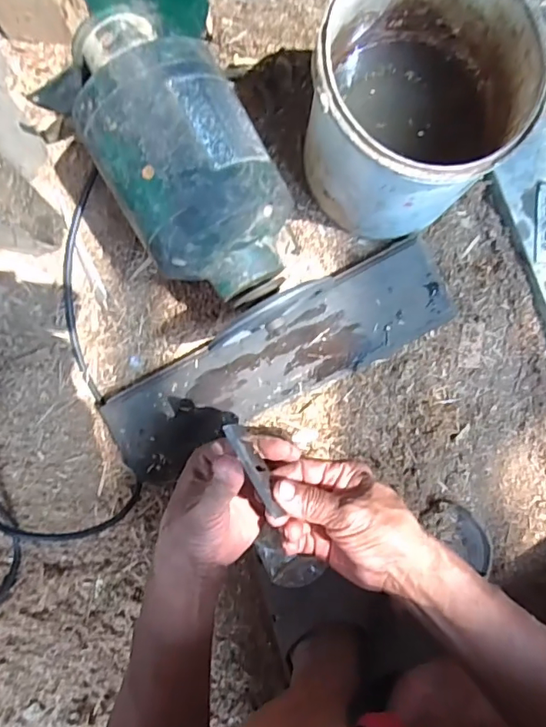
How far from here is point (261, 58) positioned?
565 millimetres

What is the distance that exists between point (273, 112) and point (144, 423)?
357 mm

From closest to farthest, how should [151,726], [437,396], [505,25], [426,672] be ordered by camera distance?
[151,726]
[505,25]
[426,672]
[437,396]

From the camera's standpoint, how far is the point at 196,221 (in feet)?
1.257

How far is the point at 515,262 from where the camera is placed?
1.786ft

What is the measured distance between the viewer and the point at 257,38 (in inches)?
22.42

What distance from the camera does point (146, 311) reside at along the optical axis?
22.66 inches

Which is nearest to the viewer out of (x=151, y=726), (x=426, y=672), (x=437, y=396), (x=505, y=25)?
(x=151, y=726)

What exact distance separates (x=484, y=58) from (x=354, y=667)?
59.1 centimetres

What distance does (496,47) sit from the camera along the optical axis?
1.463 ft

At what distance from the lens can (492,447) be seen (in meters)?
0.562

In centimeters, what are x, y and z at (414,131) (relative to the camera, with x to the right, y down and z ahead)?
(13.9, -22.5, 50.1)

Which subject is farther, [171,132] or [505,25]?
[505,25]

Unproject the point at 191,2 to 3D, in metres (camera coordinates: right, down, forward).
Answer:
(-0.065, -0.298, 0.447)

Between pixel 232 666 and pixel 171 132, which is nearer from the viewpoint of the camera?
pixel 171 132

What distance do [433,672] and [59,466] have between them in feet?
1.472

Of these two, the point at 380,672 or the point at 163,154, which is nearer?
the point at 163,154

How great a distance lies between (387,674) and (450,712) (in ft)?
0.246

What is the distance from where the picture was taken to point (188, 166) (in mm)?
385

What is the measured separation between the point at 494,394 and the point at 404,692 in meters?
0.324

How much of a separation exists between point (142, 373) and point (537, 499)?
472 mm

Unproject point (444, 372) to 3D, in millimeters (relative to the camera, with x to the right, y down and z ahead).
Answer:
(194, 11, 556)

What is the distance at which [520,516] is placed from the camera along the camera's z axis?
1.837ft
